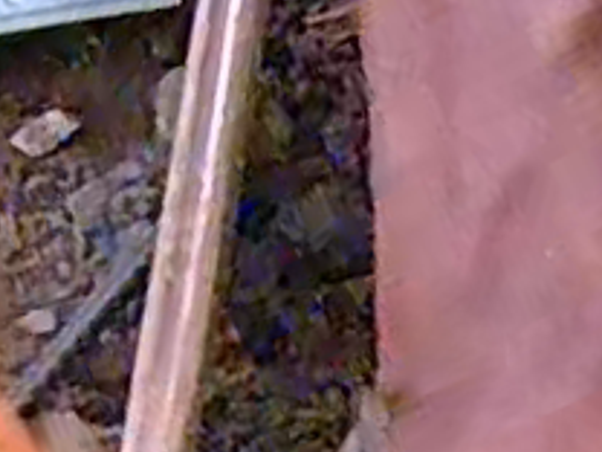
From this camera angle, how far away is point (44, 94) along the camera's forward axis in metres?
0.584

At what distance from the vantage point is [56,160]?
1.886 feet

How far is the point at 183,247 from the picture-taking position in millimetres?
528

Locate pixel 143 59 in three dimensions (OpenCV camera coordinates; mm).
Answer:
(-58, -61, 592)

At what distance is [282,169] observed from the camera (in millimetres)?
576

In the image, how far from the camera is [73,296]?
21.69 inches

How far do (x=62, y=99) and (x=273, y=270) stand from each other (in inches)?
3.95

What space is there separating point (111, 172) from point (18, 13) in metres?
0.067

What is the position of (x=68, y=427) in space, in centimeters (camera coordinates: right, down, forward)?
(-7.4, 6.4, 51.2)

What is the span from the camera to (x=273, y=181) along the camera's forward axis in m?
0.573

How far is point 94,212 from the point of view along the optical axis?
56.7cm

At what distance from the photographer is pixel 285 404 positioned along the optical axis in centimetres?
54.3

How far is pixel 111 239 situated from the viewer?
0.562 m

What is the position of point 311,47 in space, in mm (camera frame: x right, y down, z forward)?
(3, -67, 615)
